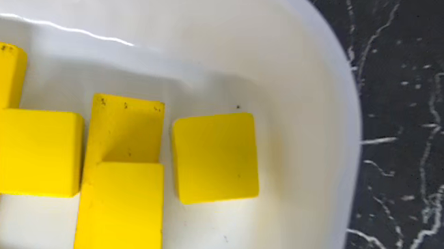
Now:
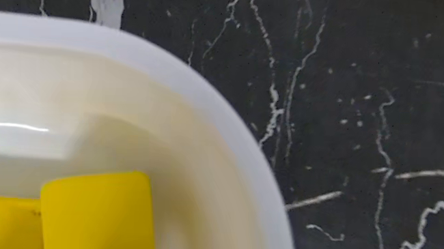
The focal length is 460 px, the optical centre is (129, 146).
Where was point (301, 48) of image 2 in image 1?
[377, 20]
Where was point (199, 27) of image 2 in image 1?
out of view
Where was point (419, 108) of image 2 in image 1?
out of view
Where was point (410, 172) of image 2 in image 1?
out of view
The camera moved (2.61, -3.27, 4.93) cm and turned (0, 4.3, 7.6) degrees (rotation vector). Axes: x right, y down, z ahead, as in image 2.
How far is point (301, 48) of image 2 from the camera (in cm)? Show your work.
Match in image 1: (377, 20)
Lens distortion: small, but non-square pixels can throw off triangulation
Estimated depth ≈ 16.1 cm
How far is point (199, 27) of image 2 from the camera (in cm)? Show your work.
Match in image 1: out of view, so can't triangulate
Estimated depth ≈ 16.0 cm
